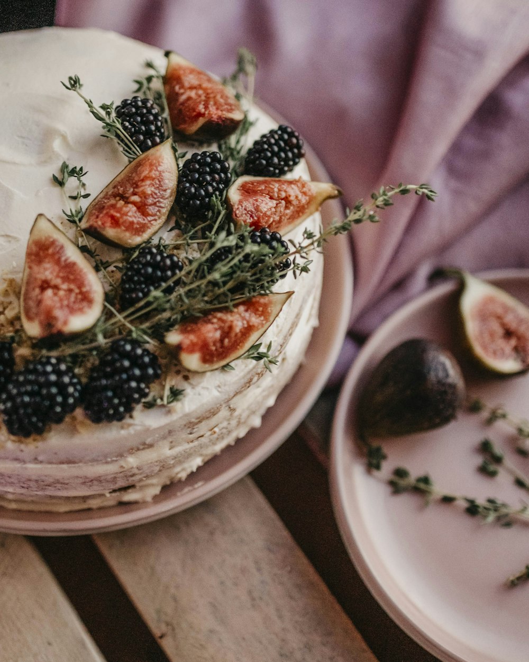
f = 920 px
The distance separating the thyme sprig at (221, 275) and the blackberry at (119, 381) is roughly 2.0 in.
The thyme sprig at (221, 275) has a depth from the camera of 12.8 in.
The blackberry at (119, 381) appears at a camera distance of 12.3 in.
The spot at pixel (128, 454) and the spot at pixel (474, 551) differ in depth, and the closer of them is the spot at pixel (128, 454).
